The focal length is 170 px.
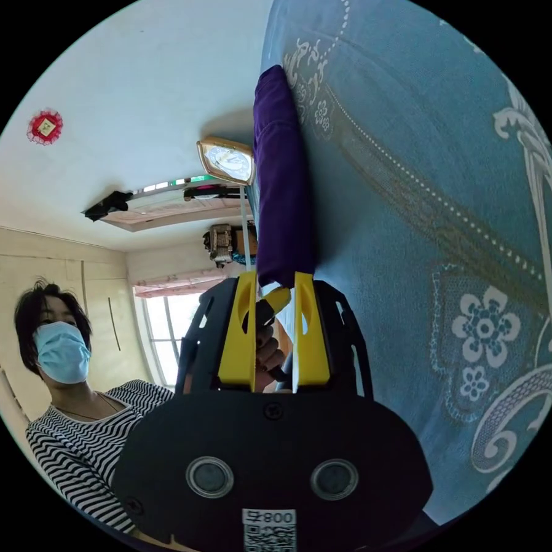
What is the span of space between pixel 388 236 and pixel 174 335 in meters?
5.16

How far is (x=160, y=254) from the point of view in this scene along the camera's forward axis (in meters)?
3.70

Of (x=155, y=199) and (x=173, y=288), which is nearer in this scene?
(x=155, y=199)

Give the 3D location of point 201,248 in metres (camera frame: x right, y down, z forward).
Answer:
(-1.760, -0.669, 3.860)

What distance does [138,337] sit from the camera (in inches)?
144.15

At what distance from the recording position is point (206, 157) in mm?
1100

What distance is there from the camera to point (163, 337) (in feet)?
13.30

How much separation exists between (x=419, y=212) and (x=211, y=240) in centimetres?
326.1

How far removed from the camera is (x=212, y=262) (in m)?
3.94

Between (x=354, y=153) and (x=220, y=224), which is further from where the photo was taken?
(x=220, y=224)

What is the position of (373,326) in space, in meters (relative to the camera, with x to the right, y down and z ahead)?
(0.105, 0.054, 0.164)

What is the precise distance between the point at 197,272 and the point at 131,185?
2852 millimetres

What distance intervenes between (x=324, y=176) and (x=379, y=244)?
148mm

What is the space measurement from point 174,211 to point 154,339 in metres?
3.76

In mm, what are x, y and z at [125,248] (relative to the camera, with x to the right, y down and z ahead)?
(-3629, -691, 3190)

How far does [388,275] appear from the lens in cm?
13.9

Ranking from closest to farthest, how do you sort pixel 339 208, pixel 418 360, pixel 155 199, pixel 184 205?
pixel 418 360 < pixel 339 208 < pixel 155 199 < pixel 184 205

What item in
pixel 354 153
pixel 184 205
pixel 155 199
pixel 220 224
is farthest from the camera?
pixel 220 224

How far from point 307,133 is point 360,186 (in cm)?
18.8

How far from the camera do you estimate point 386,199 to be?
127mm

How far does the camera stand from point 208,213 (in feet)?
8.75

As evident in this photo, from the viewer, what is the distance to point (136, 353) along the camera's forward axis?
348.3 cm

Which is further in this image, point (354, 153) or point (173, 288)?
point (173, 288)
